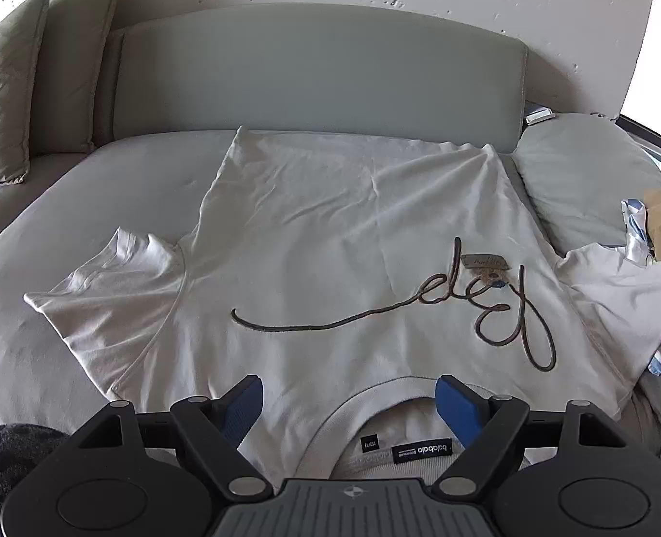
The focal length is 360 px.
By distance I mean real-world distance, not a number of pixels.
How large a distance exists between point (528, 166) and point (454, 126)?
6.07 inches

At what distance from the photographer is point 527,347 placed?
223mm

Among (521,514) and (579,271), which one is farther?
(579,271)

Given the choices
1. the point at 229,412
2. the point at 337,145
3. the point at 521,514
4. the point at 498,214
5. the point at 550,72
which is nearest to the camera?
the point at 521,514

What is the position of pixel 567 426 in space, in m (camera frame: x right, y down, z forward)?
(0.059, 0.039, 0.071)

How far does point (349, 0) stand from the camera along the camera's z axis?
0.624 meters

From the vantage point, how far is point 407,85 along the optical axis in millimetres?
589

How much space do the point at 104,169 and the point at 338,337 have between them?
51.1cm

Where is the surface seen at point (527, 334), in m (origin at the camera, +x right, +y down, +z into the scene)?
(0.143, 0.046, 0.234)

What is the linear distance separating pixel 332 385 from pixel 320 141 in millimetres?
428

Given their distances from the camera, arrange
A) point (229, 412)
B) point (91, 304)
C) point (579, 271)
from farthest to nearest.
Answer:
point (579, 271)
point (91, 304)
point (229, 412)

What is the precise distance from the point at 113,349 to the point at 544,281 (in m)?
0.350

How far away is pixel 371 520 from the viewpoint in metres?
0.049

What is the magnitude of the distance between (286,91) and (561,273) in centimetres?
54.4

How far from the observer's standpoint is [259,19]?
56.5 centimetres

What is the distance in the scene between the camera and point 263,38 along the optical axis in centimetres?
57.7

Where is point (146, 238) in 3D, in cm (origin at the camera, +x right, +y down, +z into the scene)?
(-18.1, -3.2, 32.6)

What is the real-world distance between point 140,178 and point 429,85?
50.6cm

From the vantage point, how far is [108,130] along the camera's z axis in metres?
0.658

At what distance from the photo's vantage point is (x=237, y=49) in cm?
58.6

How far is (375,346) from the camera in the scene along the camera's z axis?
22.8cm

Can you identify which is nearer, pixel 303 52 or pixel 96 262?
pixel 96 262
